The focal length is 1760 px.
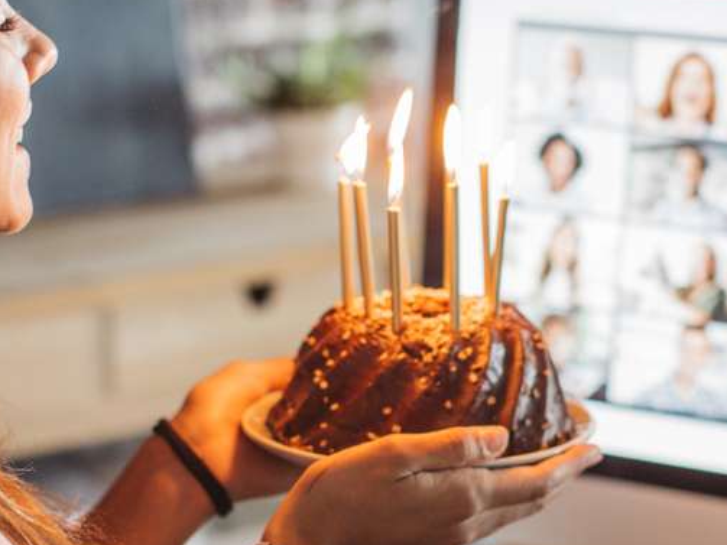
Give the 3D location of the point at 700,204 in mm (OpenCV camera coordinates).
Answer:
(249, -50, 1291)

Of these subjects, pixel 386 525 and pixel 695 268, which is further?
pixel 695 268

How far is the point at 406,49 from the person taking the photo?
365 cm

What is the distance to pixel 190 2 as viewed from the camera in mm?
3314

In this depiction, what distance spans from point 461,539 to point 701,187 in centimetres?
40

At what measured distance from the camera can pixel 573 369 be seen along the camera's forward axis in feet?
4.45

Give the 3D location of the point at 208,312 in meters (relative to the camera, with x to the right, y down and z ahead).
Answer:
(-0.24, 0.06, 2.74)

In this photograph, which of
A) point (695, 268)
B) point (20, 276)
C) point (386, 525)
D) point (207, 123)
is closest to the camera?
point (386, 525)

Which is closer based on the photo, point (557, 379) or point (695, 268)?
point (557, 379)

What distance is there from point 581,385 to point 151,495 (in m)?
0.35

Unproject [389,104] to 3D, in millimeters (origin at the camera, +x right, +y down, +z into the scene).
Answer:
(48, -306, 3210)

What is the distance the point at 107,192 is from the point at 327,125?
41cm

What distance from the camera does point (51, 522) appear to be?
3.30 ft

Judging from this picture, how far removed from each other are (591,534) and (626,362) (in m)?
0.16

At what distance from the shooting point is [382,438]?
3.33 feet

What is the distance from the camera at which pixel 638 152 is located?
1306 mm

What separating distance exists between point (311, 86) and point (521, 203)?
1892 millimetres

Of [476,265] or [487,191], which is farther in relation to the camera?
[476,265]

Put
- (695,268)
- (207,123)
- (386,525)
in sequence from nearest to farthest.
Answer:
(386,525), (695,268), (207,123)

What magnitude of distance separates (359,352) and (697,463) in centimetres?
37

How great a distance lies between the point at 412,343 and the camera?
1070 millimetres

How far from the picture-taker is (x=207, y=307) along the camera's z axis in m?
2.74

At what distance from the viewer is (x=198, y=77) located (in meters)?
3.32
